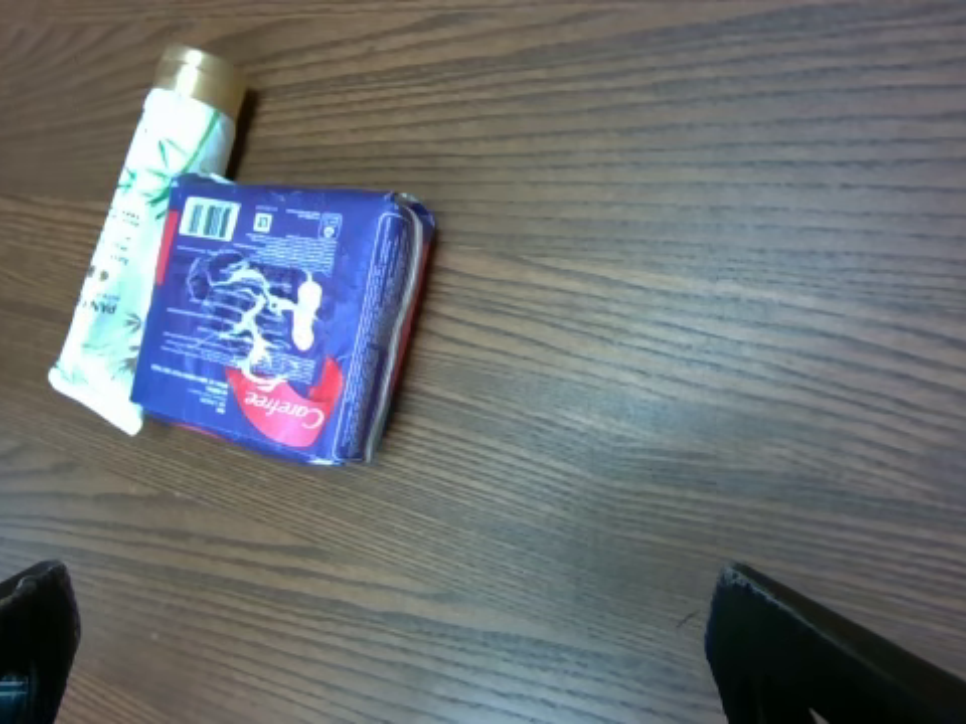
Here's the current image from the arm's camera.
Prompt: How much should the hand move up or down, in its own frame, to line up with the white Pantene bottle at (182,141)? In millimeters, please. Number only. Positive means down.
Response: -33

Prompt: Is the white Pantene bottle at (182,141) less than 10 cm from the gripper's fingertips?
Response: no

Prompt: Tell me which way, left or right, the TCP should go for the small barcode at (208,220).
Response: left

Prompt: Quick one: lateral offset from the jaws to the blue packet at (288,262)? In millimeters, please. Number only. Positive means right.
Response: -45

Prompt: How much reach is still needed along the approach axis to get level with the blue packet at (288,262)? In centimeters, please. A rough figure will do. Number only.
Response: 21

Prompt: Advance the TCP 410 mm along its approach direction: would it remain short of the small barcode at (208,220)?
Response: no

